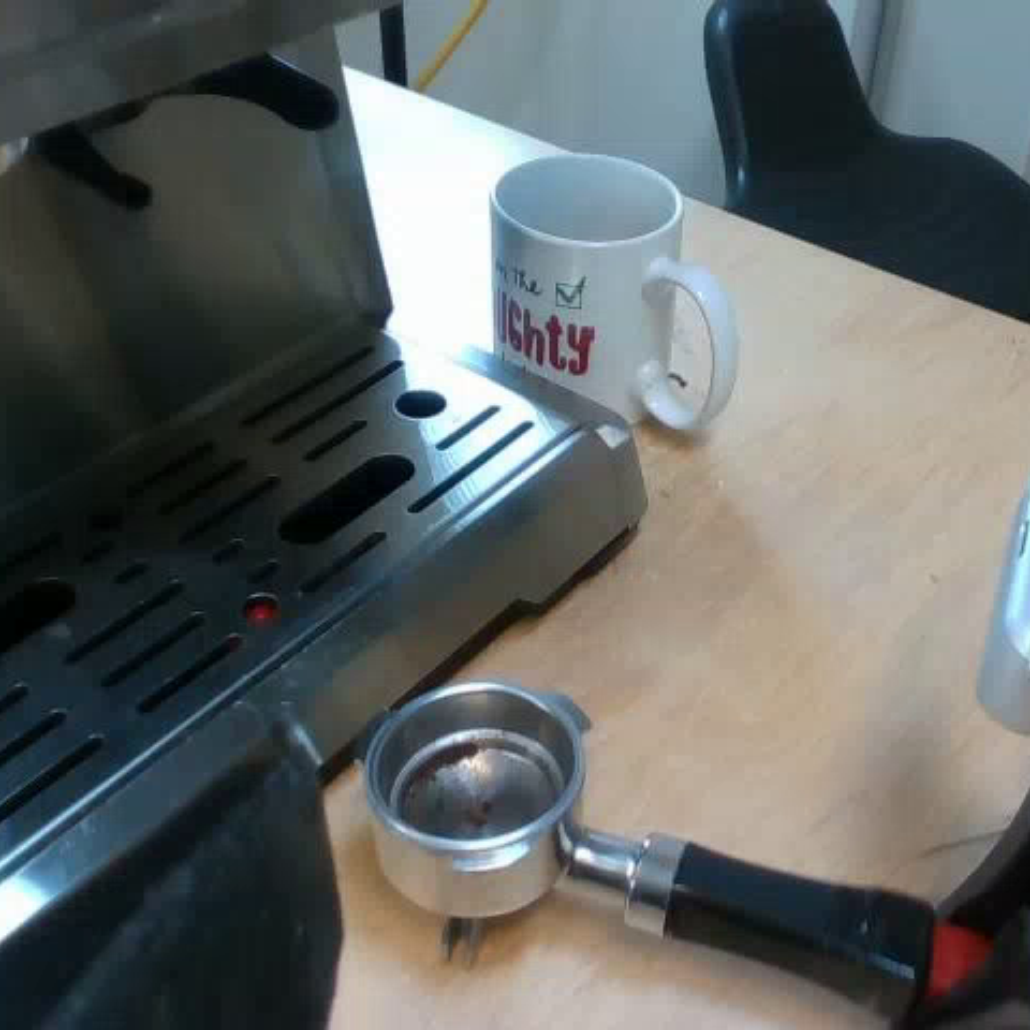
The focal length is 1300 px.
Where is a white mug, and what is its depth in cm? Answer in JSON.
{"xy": [582, 337], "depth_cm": 54.2}
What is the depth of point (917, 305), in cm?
68.7
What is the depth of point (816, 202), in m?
1.148
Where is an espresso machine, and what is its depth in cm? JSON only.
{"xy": [269, 509], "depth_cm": 43.6}
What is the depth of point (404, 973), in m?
0.375
